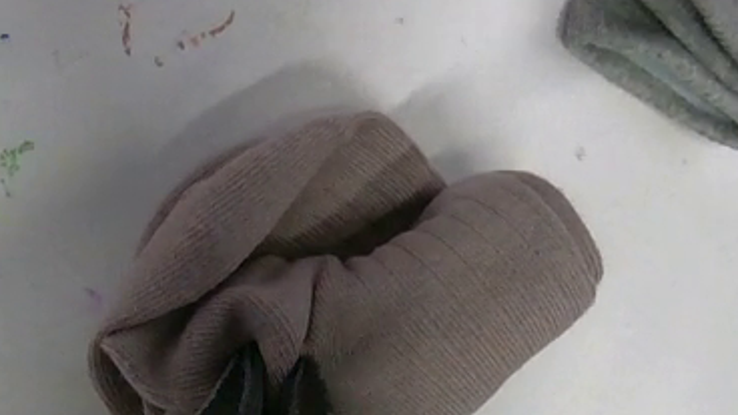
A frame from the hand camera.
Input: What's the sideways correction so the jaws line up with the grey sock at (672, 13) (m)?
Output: 0.094 metres to the right
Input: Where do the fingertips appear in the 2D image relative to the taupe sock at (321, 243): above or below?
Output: below
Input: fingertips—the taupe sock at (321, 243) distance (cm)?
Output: 3.1 centimetres
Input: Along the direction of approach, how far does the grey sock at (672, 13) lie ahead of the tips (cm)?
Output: 9.3 centimetres
